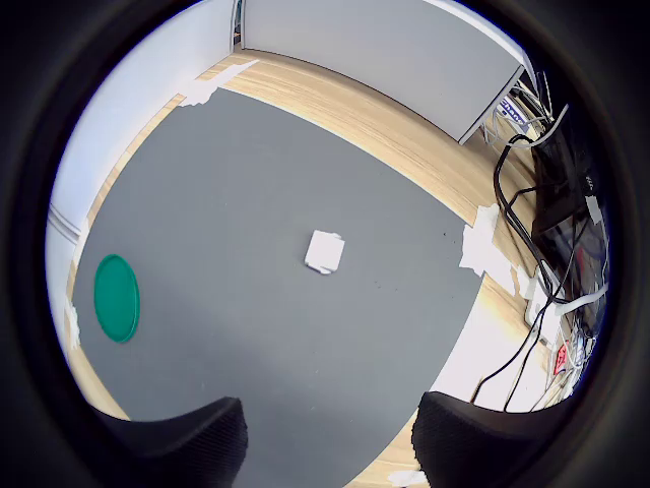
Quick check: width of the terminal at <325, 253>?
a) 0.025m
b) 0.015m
a)
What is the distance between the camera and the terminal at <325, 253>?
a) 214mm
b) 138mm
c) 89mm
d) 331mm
a)
